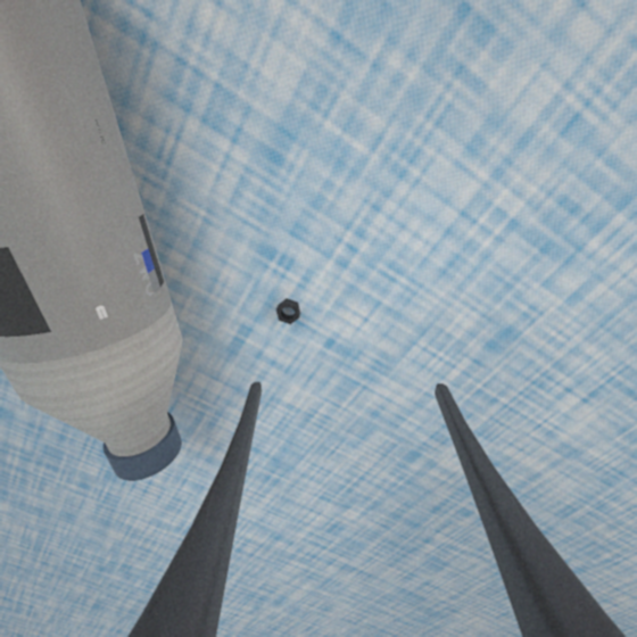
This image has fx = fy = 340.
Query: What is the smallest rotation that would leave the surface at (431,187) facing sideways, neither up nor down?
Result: Approx. 90°
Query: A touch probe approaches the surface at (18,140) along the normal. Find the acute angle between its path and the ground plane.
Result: Approx. 48°
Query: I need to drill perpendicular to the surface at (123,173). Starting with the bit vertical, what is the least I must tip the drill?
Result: Approx. 82°
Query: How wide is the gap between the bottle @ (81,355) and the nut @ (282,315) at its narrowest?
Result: Approx. 0.040 m
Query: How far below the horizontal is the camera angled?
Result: Approx. 62°
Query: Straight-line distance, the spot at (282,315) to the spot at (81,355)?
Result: Approx. 0.075 m
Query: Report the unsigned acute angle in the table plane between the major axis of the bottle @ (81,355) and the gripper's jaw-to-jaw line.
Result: Approx. 85°
